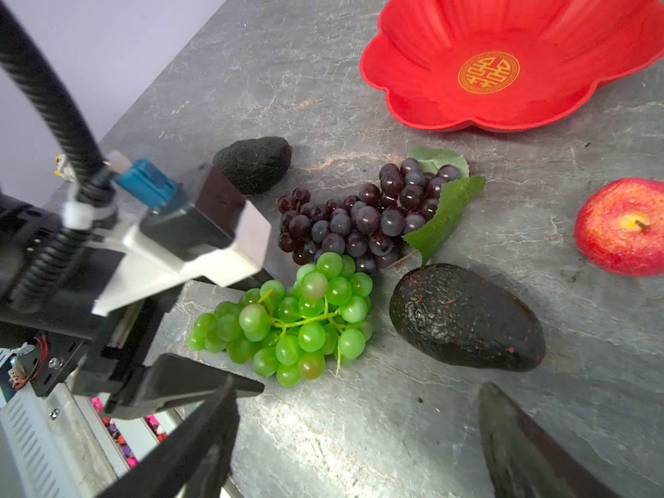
If the robot was trying to centre the blackish avocado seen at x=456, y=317, did its aim overshoot to the right?
=> no
Is it wrong to say the red apple isn't to the left of the blackish avocado?
=> no
If the robot must leave behind whichever item appears nearer the top of the photo, which of the red apple or the blackish avocado does it take?
=> the blackish avocado
Is the red apple neither right of the centre nor in the exact middle of the photo?
=> no
